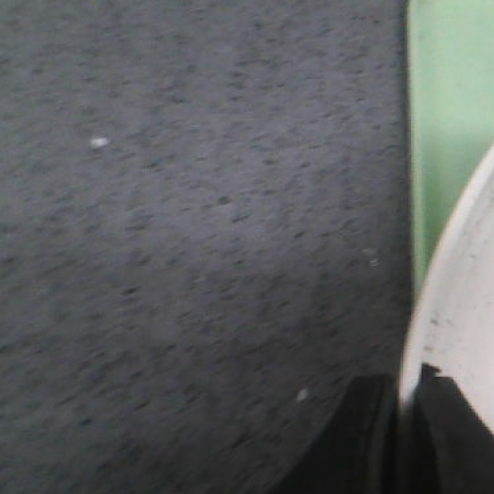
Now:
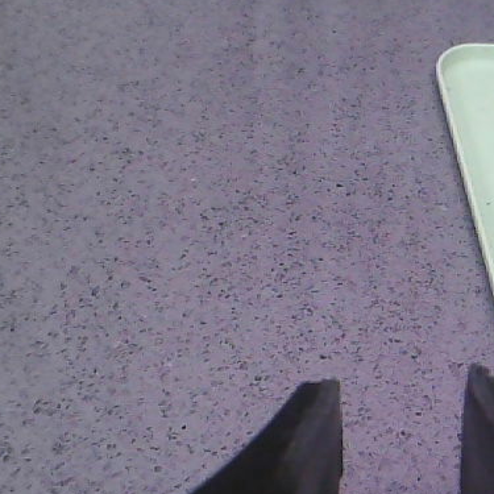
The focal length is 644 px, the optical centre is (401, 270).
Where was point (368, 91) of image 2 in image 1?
[300, 14]
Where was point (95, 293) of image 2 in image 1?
out of view
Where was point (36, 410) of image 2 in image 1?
out of view
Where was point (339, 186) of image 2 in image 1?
[231, 196]
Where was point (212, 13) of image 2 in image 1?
out of view
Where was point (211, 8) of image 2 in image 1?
out of view
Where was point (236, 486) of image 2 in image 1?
on the gripper
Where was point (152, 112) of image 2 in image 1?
out of view
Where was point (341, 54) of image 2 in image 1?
out of view
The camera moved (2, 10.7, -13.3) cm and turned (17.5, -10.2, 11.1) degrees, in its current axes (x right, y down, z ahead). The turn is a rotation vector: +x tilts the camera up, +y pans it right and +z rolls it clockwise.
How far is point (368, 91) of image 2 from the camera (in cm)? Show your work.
Match in image 1: (300, 14)
Lens distortion: small
Corrected for the turn = (300, 14) rotated by (-17.5, 10.2, -11.1) degrees = (393, 236)
Parallax in y = 236 - 91 = 145 px
Pixels from centre = 236 - 270 = -34 px
Depth = (focal length × move down - pixels from centre × move ahead) / parallax = (644 × 10.7 - (-34) × (-13.3)) / 145 = (6890.8 - 452.2) / 145 = 6438.6 / 145 = 44.4 cm
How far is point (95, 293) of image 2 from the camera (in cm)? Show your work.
Match in image 1: out of view, so can't triangulate
Depth ≈ 31.8 cm
